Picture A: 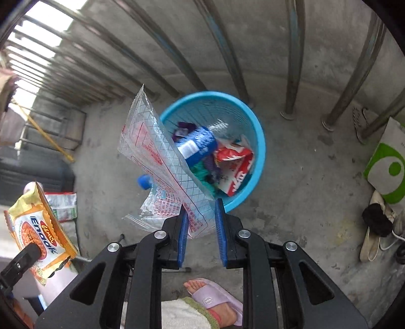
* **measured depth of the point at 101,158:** 79 centimetres
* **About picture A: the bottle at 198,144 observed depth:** 30 centimetres
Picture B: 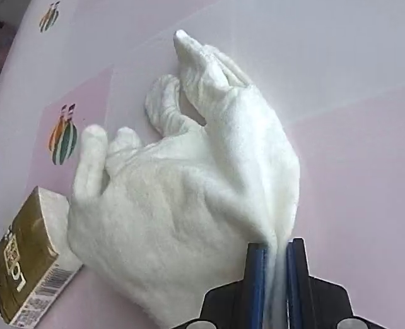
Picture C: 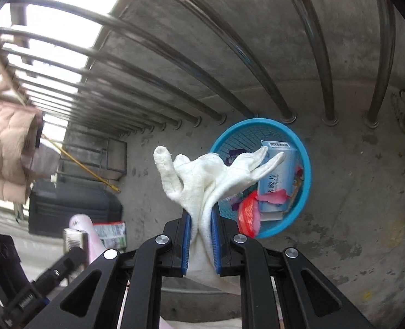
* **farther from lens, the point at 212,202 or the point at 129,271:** the point at 212,202
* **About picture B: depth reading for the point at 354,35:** 15 centimetres
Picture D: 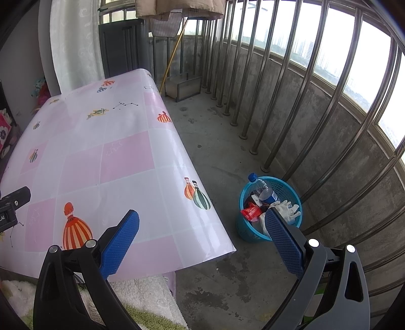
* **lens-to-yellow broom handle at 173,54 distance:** 114 centimetres
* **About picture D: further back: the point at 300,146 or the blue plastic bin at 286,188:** the point at 300,146
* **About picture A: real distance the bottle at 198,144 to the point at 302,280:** 28 centimetres
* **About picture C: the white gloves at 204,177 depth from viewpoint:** 12 centimetres
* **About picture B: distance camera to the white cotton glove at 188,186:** 14 centimetres
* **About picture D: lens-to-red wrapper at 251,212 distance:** 47 centimetres
